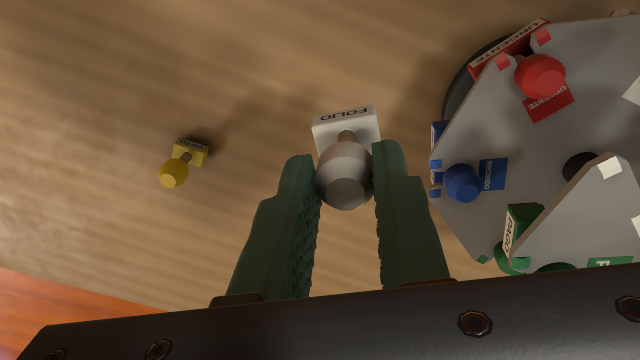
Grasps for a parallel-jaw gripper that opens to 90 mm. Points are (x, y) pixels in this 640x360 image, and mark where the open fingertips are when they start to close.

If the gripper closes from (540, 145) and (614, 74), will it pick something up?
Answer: No

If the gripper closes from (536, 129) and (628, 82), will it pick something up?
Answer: No

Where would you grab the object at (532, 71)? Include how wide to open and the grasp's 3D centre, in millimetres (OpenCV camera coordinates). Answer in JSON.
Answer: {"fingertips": [[505, 105], [564, 37]], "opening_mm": 45, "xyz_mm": [122, -61, 223]}

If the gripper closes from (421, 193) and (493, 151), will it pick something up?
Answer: Yes

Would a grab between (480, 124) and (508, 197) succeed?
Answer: No

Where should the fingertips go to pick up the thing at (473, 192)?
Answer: [[428, 191], [492, 164]]

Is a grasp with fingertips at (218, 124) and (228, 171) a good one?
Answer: No

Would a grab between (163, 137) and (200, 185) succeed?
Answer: Yes

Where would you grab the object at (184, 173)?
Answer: [[161, 147], [202, 177]]

